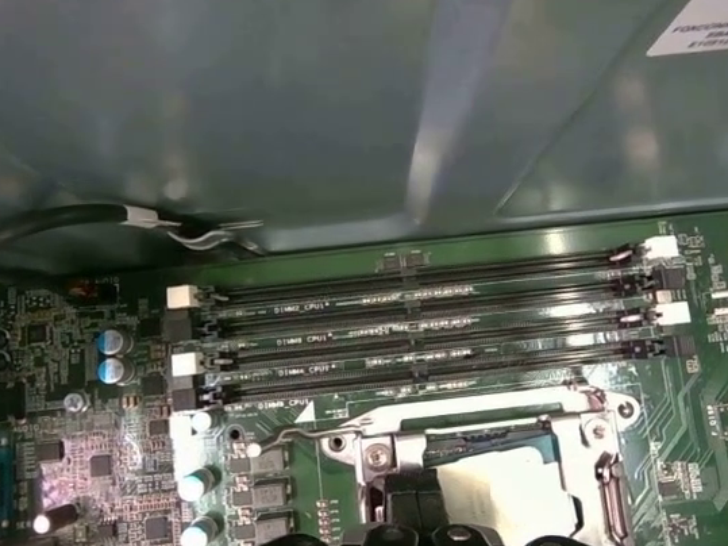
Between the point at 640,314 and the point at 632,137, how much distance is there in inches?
2.93

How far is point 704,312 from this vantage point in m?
0.176

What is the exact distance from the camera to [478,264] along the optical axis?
17.7 centimetres

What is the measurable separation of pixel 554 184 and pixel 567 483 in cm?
9.1

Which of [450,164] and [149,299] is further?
[149,299]

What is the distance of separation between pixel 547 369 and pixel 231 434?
104 mm

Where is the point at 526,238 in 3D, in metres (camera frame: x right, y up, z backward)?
(0.054, 0.012, -0.179)

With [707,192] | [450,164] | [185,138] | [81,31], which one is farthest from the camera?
[707,192]

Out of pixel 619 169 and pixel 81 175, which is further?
pixel 619 169

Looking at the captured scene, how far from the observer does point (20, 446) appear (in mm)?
170

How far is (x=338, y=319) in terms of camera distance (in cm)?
17.4

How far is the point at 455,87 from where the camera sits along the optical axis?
89 mm

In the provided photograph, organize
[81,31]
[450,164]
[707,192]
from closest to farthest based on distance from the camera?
1. [81,31]
2. [450,164]
3. [707,192]

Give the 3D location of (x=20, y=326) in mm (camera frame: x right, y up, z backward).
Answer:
(-113, -18, -177)

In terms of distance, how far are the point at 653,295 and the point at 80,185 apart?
0.161 metres

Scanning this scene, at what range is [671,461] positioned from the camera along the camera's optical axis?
0.550 ft

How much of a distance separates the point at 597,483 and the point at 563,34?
5.42 inches

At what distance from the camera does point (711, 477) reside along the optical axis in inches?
6.56

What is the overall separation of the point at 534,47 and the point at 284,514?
0.145 metres

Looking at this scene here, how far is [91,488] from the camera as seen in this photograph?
16.8 centimetres

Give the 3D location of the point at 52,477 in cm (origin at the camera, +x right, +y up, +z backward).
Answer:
(-9.9, -6.5, -16.9)

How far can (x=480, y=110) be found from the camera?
9.7cm

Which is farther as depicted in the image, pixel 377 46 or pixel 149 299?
pixel 149 299
